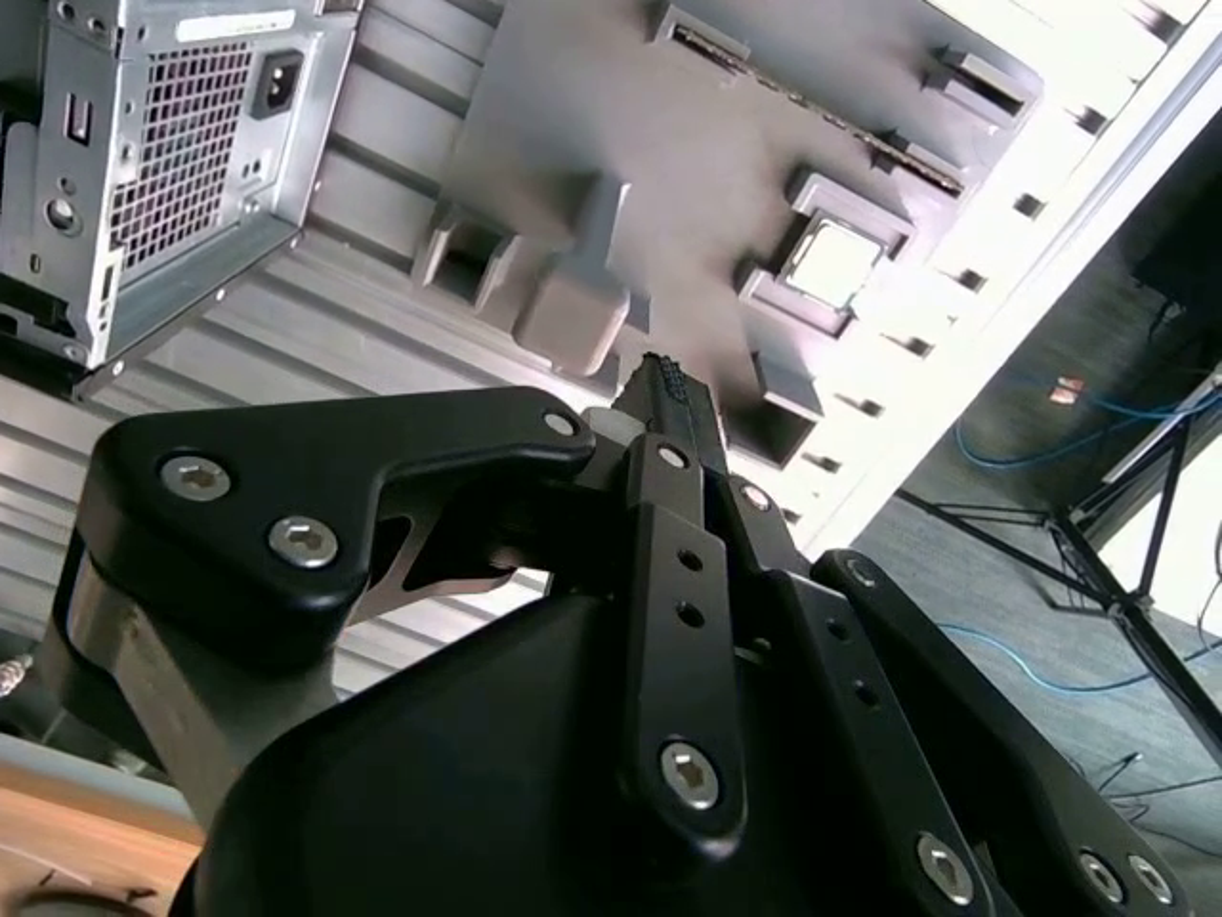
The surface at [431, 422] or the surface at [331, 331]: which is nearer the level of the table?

surface at [331, 331]

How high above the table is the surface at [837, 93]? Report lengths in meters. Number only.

0.000

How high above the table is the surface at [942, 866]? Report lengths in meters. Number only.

0.316

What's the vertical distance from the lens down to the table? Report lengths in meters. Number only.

0.355

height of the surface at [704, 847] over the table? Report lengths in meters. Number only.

0.320

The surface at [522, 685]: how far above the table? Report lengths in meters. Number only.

0.304

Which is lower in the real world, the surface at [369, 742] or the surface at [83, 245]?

surface at [83, 245]

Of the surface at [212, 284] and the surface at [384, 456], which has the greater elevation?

surface at [384, 456]

